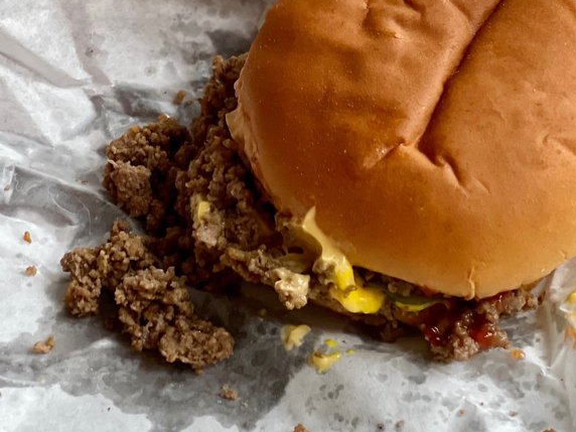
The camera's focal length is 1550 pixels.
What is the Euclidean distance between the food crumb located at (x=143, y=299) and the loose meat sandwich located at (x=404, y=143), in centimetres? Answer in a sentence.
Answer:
A string stretched from the food crumb located at (x=143, y=299) to the loose meat sandwich located at (x=404, y=143) would measure 7.3 centimetres.
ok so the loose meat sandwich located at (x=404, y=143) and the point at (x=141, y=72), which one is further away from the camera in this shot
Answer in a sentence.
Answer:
In this photo, of the loose meat sandwich located at (x=404, y=143) and the point at (x=141, y=72), the more distant one is the point at (x=141, y=72).
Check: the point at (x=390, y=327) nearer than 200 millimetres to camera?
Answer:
no
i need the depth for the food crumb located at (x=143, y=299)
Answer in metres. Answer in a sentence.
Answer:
Relative to the camera, the food crumb located at (x=143, y=299) sits at a depth of 0.371 metres.
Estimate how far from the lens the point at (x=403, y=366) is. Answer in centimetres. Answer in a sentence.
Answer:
The range from the camera to the point at (x=403, y=366) is 36.8 centimetres.
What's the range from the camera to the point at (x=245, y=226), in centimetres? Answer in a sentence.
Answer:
The distance from the camera to the point at (x=245, y=226) is 37.6 centimetres.
